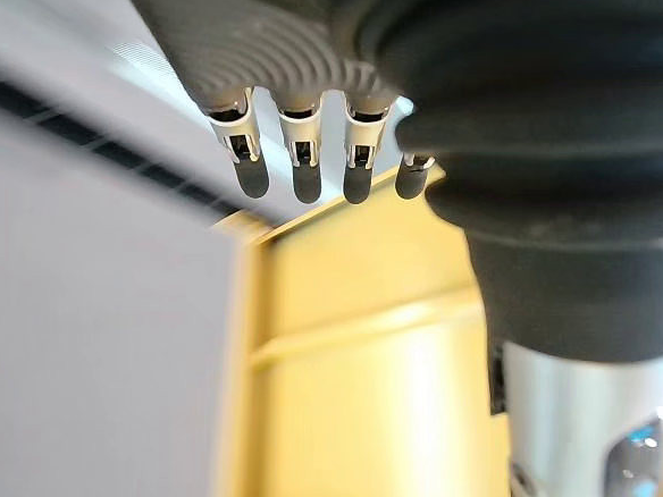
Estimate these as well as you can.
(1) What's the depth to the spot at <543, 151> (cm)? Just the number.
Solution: 4.6
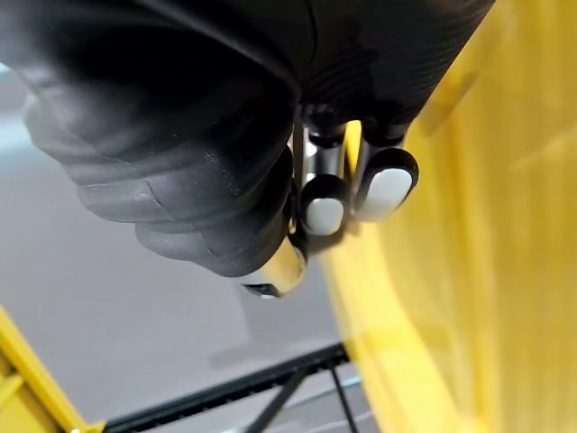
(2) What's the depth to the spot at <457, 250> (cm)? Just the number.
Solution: 13.2
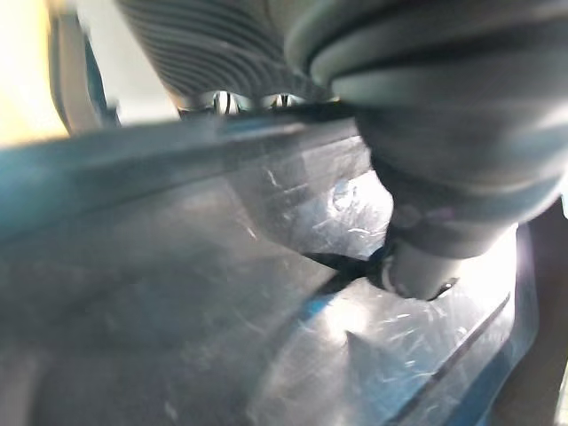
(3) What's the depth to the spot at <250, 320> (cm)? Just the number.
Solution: 11.0
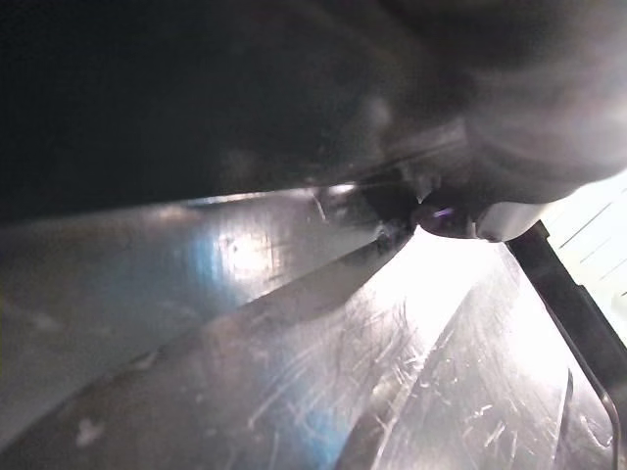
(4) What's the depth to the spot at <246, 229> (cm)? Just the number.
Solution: 7.8
